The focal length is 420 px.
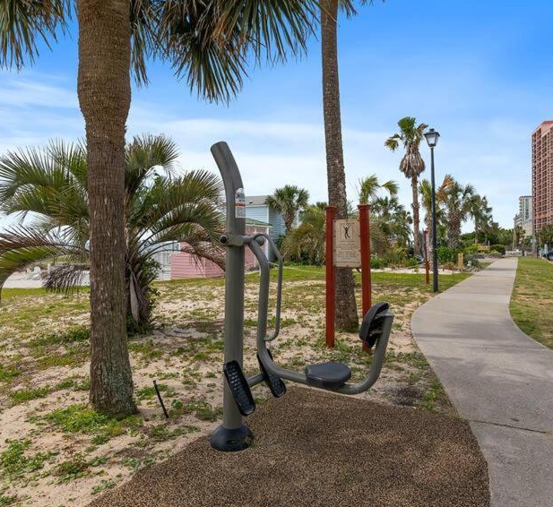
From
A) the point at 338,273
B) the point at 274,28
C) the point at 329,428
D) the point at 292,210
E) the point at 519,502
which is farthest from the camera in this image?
the point at 292,210

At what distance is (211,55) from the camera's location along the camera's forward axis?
5305 millimetres

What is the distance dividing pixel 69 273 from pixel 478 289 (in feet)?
41.3

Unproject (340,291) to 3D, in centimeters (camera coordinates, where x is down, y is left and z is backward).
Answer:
(64, -106, -697)

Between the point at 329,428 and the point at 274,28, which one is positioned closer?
the point at 329,428

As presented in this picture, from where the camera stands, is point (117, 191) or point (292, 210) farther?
point (292, 210)

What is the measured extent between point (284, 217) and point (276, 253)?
2981cm

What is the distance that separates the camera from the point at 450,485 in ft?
8.07

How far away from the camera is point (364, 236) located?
19.6 ft

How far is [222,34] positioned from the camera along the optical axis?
438cm

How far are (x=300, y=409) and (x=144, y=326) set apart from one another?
4229 millimetres

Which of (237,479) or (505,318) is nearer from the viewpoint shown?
(237,479)

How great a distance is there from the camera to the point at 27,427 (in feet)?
11.3

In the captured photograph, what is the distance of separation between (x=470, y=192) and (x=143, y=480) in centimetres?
4764

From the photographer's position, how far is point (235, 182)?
2914 mm

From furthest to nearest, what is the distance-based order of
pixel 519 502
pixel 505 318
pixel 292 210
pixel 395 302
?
pixel 292 210 → pixel 395 302 → pixel 505 318 → pixel 519 502

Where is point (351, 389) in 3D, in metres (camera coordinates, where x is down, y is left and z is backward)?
(0.82, -0.45, -2.49)

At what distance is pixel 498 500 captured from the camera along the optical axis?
231 centimetres

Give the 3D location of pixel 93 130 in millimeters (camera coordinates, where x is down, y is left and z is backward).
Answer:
(-1013, 1509, -3504)

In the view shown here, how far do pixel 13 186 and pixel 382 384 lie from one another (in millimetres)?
5478

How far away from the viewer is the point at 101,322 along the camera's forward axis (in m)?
3.54

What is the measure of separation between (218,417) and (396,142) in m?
27.0

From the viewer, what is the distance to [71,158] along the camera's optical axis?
6096 millimetres
